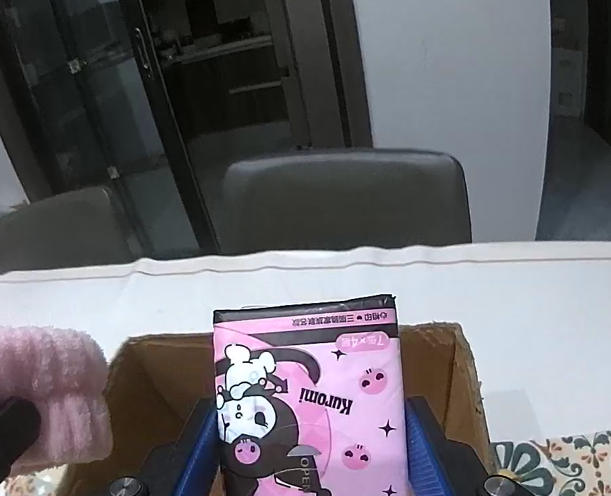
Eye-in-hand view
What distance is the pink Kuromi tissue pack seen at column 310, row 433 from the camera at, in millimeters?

~100 millimetres

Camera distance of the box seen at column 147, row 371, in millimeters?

~289 millimetres

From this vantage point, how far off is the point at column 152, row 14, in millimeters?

~3197 millimetres

